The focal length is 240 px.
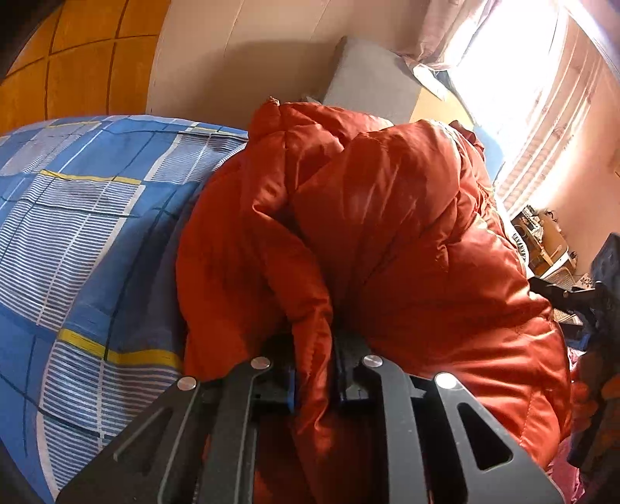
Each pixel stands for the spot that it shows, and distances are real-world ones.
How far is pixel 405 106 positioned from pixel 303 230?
1041 millimetres

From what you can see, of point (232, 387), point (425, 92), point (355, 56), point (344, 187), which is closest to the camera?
point (232, 387)

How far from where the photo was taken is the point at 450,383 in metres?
0.061

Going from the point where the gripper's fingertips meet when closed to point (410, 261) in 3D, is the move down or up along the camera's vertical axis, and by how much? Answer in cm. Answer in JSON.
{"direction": "up", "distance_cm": 3.4}

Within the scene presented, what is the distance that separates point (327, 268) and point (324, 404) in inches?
2.30

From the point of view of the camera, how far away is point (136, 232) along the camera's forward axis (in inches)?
5.89

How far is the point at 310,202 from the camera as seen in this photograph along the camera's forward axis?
97 millimetres

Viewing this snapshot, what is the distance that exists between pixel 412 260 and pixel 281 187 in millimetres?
67

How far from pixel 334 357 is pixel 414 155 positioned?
0.309ft

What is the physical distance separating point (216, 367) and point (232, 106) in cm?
135.6

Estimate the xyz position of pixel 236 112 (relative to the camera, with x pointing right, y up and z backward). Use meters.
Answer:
(-0.394, 0.802, -1.087)

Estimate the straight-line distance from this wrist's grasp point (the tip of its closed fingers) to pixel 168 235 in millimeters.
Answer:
122

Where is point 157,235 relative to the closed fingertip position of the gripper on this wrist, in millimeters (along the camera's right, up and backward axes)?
(-115, 53, -25)

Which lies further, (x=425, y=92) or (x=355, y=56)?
(x=425, y=92)

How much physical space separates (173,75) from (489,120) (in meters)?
1.940

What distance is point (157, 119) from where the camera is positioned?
26.4cm

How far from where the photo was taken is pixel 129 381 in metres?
0.091

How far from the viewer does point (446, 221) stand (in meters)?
0.100

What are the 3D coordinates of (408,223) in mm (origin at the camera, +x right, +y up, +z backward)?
(44, 16, -99)

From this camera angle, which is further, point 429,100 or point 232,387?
point 429,100

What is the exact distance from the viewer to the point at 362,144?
98 millimetres

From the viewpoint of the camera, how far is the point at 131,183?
0.576 feet

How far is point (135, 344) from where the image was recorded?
0.343ft

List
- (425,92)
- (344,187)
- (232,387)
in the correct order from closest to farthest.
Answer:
1. (232,387)
2. (344,187)
3. (425,92)

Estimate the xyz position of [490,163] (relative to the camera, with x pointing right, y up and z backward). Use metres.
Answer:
(1.054, 0.557, -1.011)

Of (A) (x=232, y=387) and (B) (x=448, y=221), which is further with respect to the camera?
(B) (x=448, y=221)

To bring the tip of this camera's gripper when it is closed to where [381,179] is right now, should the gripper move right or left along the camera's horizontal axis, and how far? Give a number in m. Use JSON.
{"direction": "right", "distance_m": 0.031}
